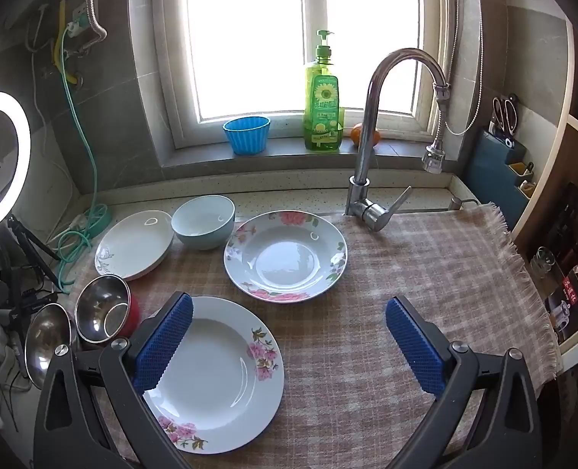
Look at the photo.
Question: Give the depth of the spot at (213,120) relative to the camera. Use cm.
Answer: Approximately 56.0 centimetres

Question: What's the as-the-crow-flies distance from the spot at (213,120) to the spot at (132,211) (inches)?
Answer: Approximately 12.9 inches

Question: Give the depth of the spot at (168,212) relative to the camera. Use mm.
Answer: Approximately 517 millimetres

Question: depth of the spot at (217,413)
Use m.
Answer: Approximately 0.197 metres

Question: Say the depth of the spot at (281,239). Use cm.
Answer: Approximately 39.3 centimetres

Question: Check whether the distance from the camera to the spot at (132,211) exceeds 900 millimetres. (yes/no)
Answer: No

